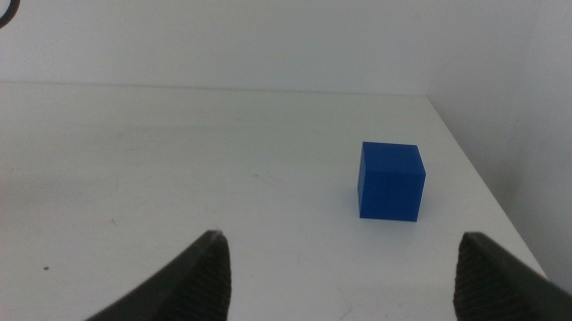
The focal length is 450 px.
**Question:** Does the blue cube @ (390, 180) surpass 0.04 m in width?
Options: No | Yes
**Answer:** Yes

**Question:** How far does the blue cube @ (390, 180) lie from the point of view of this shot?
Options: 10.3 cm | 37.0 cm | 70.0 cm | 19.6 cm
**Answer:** 37.0 cm

